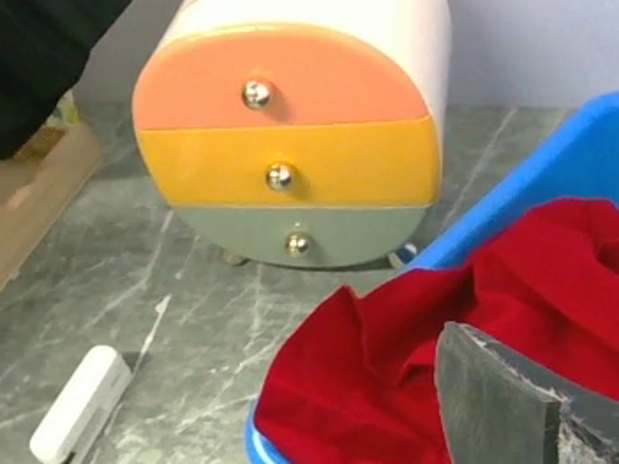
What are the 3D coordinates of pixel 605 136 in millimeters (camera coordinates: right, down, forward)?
(214, -69, 578)

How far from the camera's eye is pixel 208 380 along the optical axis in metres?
0.622

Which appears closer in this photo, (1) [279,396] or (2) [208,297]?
(1) [279,396]

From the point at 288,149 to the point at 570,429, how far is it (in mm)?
475

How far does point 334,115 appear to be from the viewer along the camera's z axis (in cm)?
53.1

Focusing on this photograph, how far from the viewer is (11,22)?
57.9 cm

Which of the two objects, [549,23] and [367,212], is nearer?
[367,212]

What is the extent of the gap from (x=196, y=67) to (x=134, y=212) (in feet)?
0.952

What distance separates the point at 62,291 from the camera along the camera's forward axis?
72.0cm

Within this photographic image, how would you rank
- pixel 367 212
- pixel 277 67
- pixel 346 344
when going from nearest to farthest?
pixel 346 344 → pixel 277 67 → pixel 367 212

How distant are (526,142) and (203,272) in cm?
32.8

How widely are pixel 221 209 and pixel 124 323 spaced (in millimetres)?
151

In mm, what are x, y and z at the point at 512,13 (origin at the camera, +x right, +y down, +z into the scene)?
(181, -197, 711)

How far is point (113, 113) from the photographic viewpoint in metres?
0.904

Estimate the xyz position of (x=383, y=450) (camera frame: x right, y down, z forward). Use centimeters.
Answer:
(3.9, 12.0, 42.1)

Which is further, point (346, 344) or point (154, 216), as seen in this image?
point (154, 216)

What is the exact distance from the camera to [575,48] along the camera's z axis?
0.721 m

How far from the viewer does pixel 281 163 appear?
567mm

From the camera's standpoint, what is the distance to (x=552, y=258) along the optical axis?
1.464 feet

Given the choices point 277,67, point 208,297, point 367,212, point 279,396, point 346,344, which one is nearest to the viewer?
point 279,396

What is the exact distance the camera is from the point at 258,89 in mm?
515

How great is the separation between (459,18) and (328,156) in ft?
0.841

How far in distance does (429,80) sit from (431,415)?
0.229 meters
